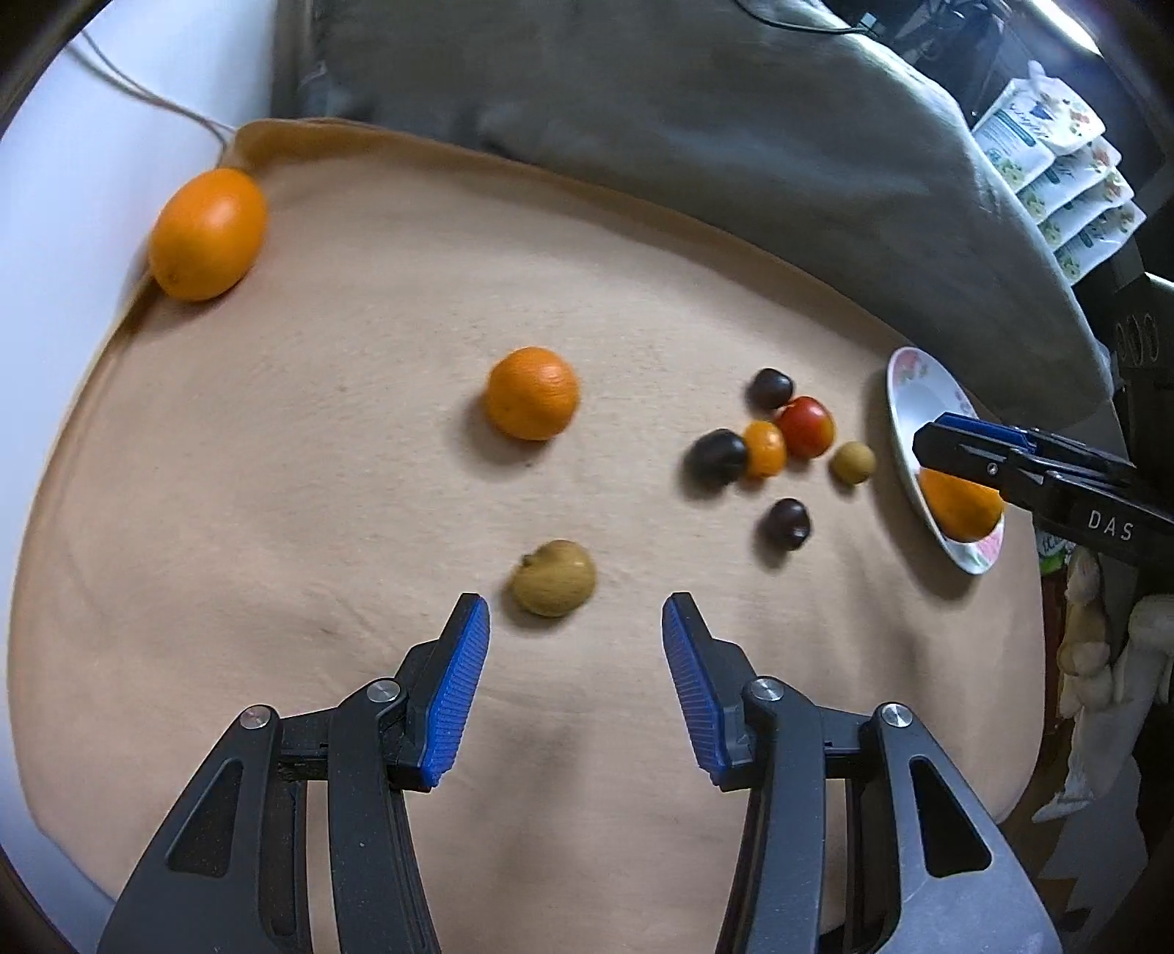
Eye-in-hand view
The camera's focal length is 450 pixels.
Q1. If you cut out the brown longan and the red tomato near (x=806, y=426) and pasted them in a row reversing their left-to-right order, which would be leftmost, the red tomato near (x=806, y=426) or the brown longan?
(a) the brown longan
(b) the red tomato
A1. b

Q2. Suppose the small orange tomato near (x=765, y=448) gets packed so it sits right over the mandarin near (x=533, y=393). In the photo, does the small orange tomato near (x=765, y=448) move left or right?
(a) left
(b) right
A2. a

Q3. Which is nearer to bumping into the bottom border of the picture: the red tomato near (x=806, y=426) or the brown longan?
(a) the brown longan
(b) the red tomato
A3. a

